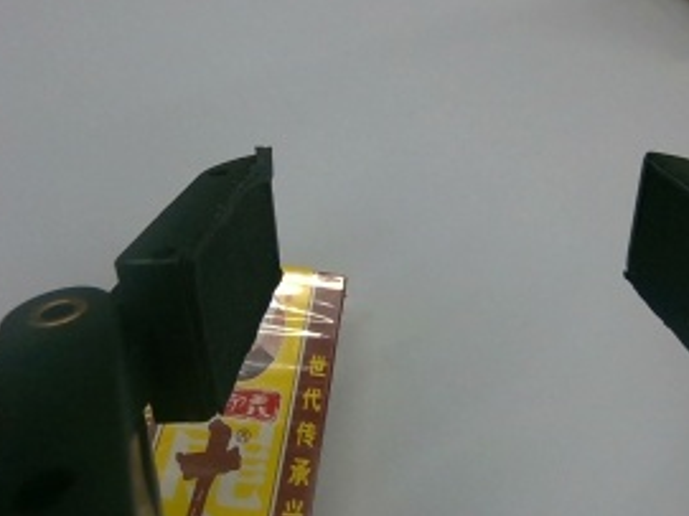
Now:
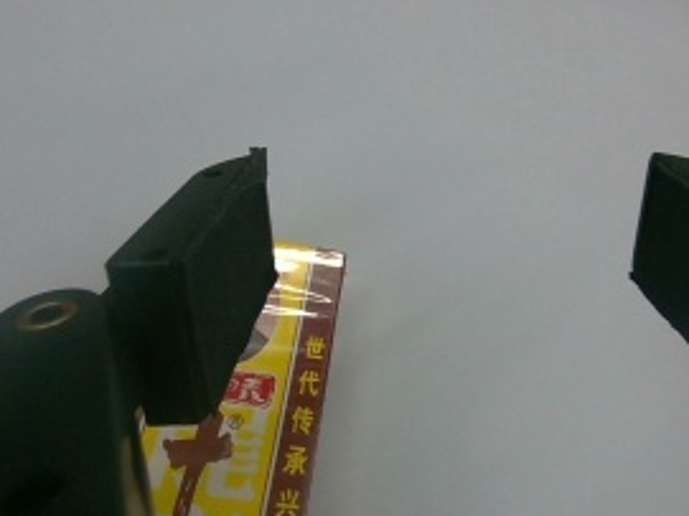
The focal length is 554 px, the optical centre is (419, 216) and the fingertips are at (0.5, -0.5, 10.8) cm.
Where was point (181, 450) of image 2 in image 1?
[193, 463]
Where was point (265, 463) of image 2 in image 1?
[271, 475]
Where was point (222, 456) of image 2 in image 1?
[231, 468]
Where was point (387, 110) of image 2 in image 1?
[385, 136]
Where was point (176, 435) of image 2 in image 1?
[188, 449]
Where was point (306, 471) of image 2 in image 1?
[309, 482]
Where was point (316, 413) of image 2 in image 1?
[319, 427]
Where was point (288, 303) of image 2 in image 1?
[292, 324]
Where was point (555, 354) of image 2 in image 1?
[552, 365]
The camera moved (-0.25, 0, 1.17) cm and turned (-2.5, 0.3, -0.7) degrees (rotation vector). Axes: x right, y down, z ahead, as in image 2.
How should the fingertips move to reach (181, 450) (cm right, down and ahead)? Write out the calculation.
In image 1: (193, 463)
Lens distortion: small
Corrected for the turn = (193, 463) rotated by (2.5, -0.3, 0.7) degrees = (191, 432)
Disparity in y = 432 - 450 = -18 px
Pixels from centre = 432 - 216 = 216 px
Depth = (focal length * move down - pixels from centre * move ahead) / disparity = (554 * 0 - 216 * 1.17) / (-18) = (0 - 252.72) / (-18) = -252.72 / (-18) = 14.0 cm
Right of the camera = (x - centre x) * depth / focal length = (181 - 419) * 14.0 / 554 = -6.0 cm
Down from the camera = (y - centre y) * depth / focal length = (450 - 216) * 14.0 / 554 = 5.9 cm
From the fingertips = (right, down, depth) - fingertips = (-6.0, 5.9, 14.0) - (0.5, -0.5, 10.8) = (-6.5, 6.4, 3.2) cm
Would closing now pinch that exact spot? no
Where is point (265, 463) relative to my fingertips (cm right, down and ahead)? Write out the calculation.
In image 1: (271, 475)
Lens distortion: small
Corrected for the turn = (271, 475) rotated by (2.5, -0.3, 0.7) degrees = (268, 445)
Disparity in y = 445 - 463 = -18 px
Pixels from centre = 445 - 216 = 229 px
Depth = (focal length * move down - pixels from centre * move ahead) / disparity = (554 * 0 - 229 * 1.17) / (-18) = (0 - 267.93) / (-18) = -267.93 / (-18) = 14.9 cm
Right of the camera = (x - centre x) * depth / focal length = (265 - 419) * 14.9 / 554 = -4.1 cm
Down from the camera = (y - centre y) * depth / focal length = (463 - 216) * 14.9 / 554 = 6.6 cm
From the fingertips = (right, down, depth) - fingertips = (-4.1, 6.6, 14.9) - (0.5, -0.5, 10.8) = (-4.6, 7.1, 4.1) cm
Would closing now pinch that exact spot? no
